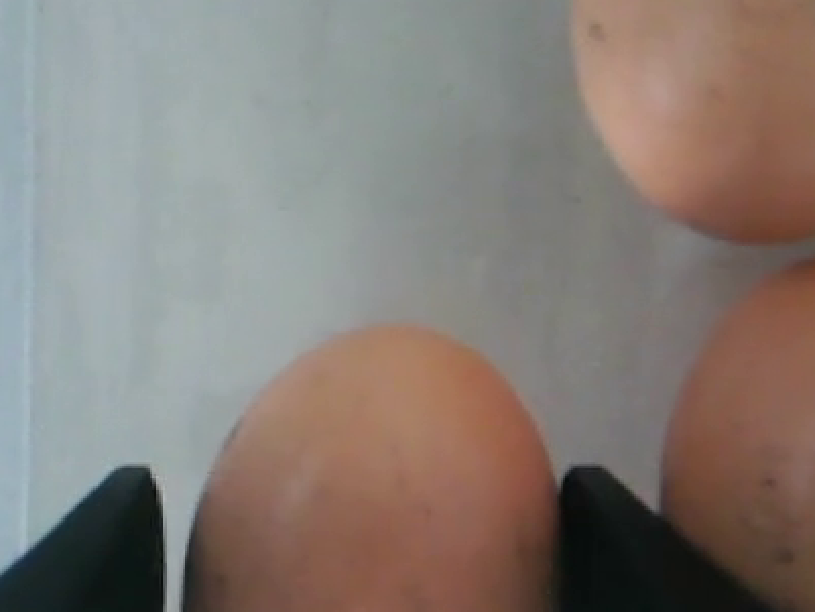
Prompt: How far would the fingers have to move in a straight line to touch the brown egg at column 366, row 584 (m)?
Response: The gap between the jaw tips and the brown egg at column 366, row 584 is about 0.026 meters.

